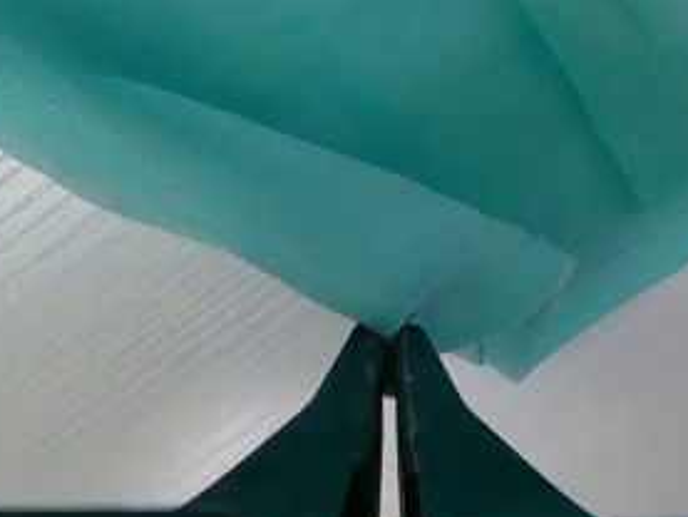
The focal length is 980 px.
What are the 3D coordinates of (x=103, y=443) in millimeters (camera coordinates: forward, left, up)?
(222, 53, -41)

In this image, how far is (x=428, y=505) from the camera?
0.268 ft

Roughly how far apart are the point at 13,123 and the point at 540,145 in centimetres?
10.2

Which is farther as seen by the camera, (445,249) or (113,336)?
(113,336)

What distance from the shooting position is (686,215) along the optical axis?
0.199 meters

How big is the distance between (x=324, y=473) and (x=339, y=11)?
0.117 m

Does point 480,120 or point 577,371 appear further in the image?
point 577,371

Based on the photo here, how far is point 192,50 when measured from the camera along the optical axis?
0.188 m

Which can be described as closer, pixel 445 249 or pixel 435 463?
pixel 435 463

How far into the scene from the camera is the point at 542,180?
0.641 ft

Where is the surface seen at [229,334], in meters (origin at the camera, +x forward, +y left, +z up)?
(0.214, 0.024, -0.016)

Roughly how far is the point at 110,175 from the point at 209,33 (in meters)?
0.033

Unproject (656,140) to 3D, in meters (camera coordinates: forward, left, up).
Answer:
(0.191, -0.063, 0.024)

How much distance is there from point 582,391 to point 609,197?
0.046m

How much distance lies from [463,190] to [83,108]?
0.074 meters

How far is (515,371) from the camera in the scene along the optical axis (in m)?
0.214

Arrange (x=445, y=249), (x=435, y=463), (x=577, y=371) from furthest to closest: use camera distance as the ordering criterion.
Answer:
(x=577, y=371) > (x=445, y=249) > (x=435, y=463)

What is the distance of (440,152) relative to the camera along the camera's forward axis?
0.635ft

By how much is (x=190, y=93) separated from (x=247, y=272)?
0.041 metres

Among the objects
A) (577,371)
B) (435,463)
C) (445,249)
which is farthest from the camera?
(577,371)

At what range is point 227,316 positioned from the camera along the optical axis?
0.698 feet

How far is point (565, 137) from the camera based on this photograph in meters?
0.194

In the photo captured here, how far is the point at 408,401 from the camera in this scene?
0.111 m
